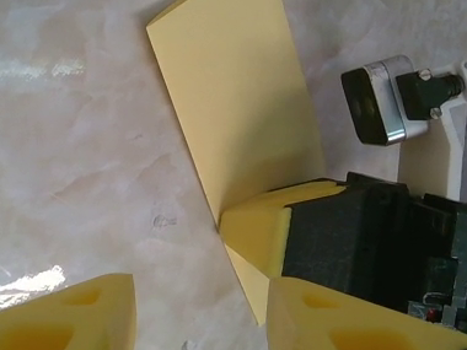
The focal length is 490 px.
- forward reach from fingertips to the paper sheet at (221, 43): 0.156 meters
